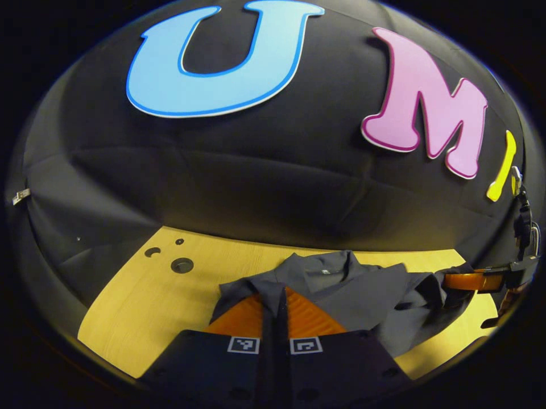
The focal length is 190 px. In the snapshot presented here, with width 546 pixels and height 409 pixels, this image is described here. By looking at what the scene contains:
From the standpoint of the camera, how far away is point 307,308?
0.10 m

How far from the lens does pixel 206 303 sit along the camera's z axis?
276 mm

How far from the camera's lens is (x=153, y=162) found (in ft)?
0.96

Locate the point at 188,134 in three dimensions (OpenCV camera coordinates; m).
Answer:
(-0.139, -0.131, 0.257)

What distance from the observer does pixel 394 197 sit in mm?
302

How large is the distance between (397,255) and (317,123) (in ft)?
1.58

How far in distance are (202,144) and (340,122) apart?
219 mm

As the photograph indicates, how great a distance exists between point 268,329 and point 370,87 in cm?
33.3

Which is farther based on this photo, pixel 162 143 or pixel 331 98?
pixel 162 143

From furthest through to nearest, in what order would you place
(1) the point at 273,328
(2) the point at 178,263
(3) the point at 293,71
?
(2) the point at 178,263, (3) the point at 293,71, (1) the point at 273,328

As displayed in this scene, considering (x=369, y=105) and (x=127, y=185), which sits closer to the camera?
(x=369, y=105)

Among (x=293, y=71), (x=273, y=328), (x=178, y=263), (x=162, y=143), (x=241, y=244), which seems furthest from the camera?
(x=241, y=244)

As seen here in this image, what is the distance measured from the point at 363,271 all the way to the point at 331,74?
0.44 m

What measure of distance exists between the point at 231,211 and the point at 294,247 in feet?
0.64

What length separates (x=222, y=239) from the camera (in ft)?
1.50

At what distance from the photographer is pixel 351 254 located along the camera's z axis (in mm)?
396

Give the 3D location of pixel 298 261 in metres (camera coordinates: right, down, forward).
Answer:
(0.056, 0.142, 0.379)

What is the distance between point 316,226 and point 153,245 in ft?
1.39

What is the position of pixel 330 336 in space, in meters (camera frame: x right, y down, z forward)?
(0.028, 0.074, 0.064)

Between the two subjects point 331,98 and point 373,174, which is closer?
point 331,98

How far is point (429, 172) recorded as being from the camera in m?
0.26

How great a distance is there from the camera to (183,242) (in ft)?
1.41

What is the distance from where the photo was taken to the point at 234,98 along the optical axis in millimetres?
215
